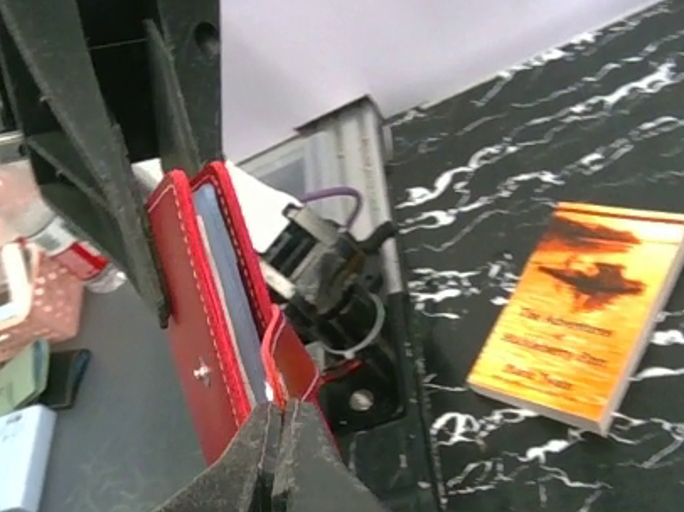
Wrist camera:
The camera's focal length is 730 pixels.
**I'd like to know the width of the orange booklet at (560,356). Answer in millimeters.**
Approximately 110 mm.

